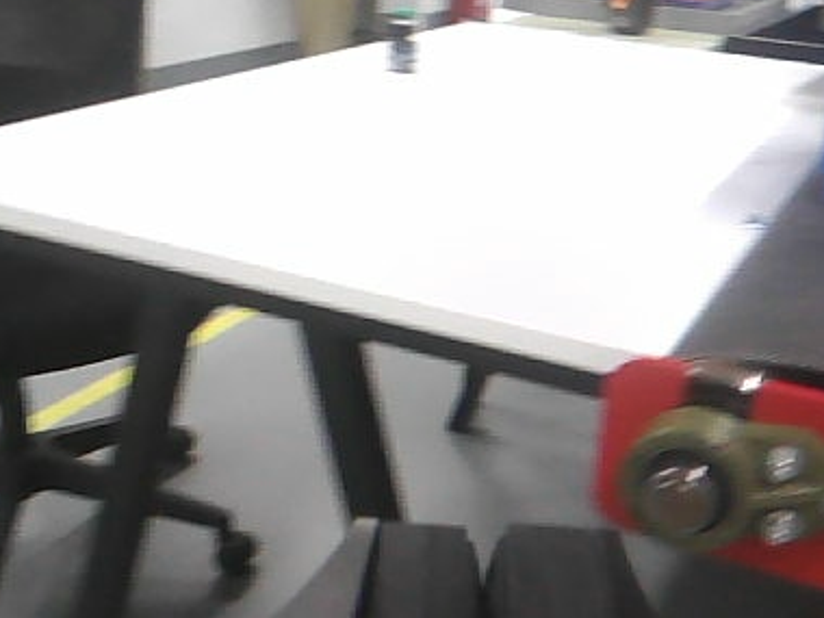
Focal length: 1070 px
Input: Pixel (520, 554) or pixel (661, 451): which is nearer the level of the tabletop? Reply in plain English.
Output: It's pixel (661, 451).
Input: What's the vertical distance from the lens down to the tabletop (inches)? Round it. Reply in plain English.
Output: It's 9 inches up.
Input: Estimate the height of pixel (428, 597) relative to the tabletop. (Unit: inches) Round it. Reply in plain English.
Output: Its height is 7 inches.
